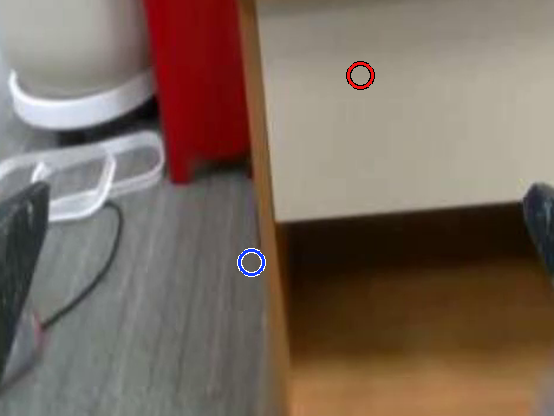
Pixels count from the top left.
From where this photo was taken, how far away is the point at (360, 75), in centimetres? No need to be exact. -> Looks like 40 cm.
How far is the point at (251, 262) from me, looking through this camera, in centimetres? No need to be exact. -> Somewhere near 88 cm.
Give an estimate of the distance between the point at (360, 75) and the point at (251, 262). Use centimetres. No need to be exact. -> Close to 50 cm.
